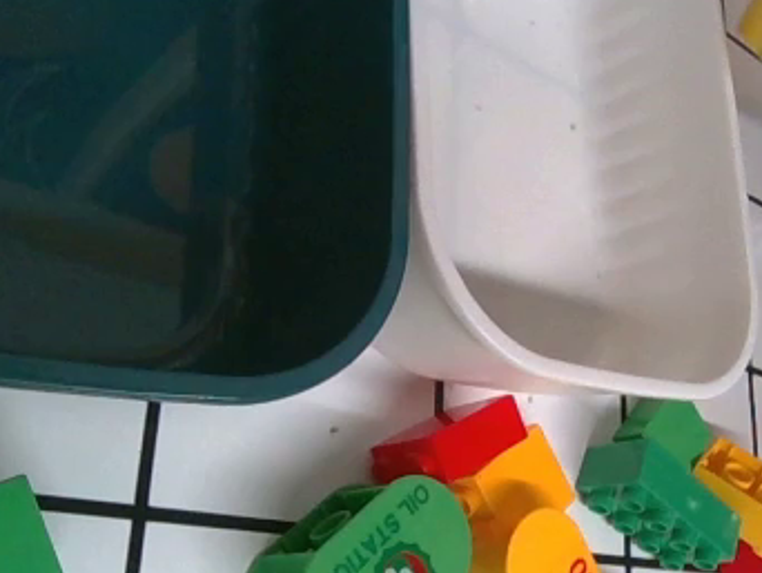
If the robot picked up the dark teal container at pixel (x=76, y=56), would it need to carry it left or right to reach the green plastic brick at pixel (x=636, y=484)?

right

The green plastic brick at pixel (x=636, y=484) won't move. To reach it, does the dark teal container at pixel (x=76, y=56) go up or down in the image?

down

